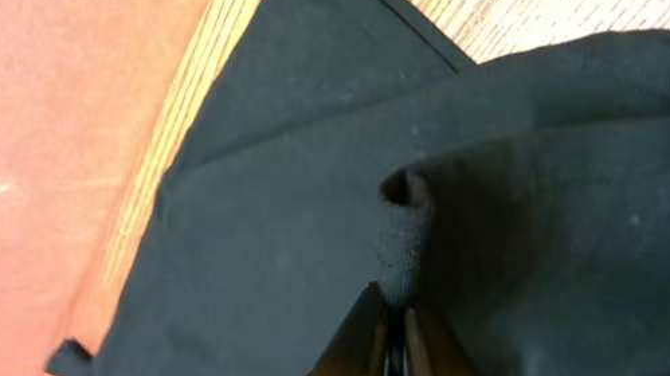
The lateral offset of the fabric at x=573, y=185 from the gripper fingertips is 7.2 centimeters to the right.
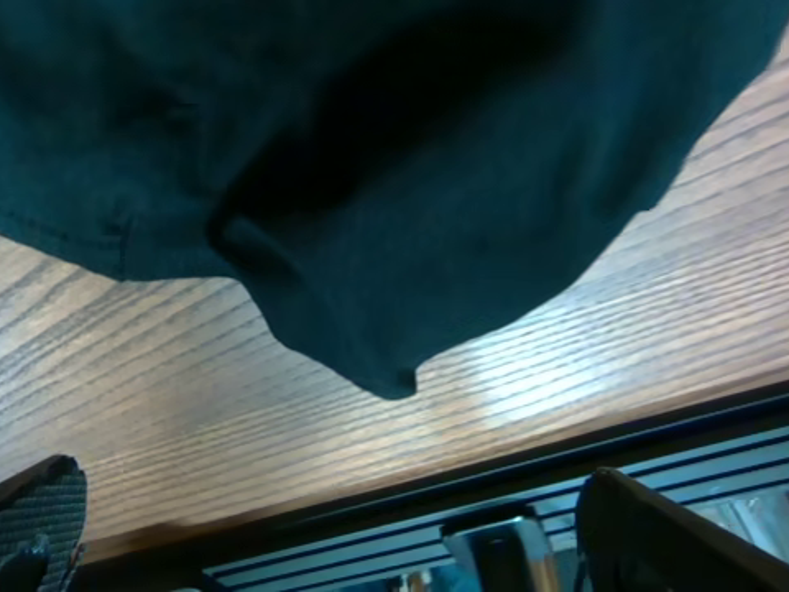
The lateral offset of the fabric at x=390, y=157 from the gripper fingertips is 1.4 centimeters to the right.
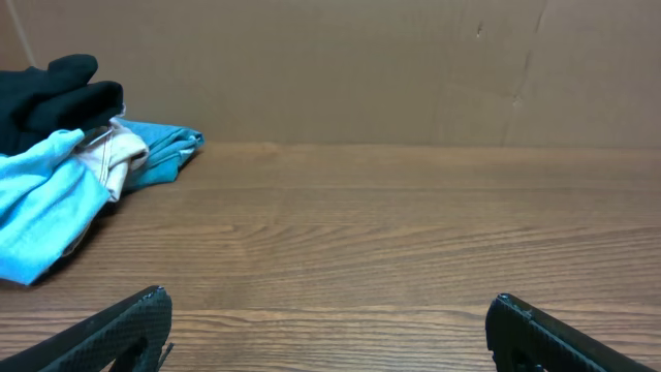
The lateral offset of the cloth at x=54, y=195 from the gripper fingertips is 27.5 centimeters to the left.
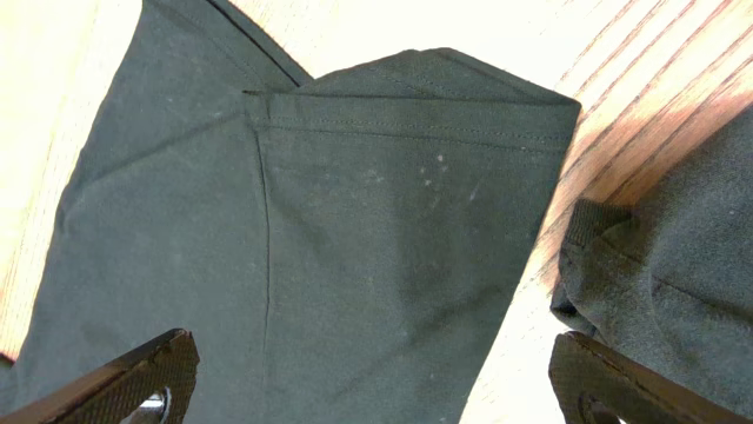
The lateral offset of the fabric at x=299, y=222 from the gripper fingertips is 4.5 centimeters to the left.
